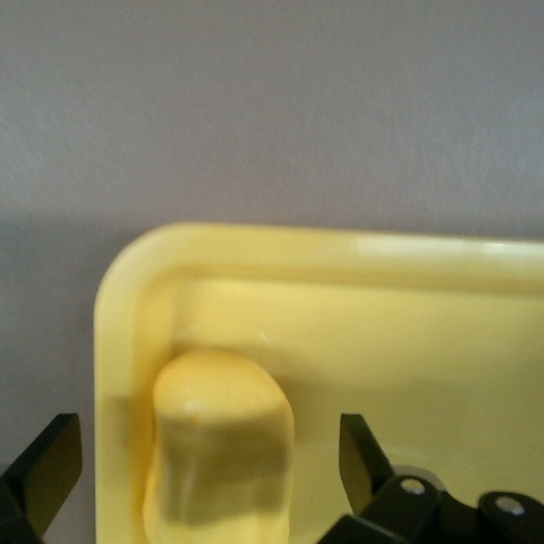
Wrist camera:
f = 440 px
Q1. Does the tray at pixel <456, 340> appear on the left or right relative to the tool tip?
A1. right

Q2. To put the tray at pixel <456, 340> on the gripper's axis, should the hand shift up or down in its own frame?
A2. up

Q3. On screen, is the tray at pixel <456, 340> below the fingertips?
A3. no

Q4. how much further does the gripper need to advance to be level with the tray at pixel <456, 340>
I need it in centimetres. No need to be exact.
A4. 2 cm

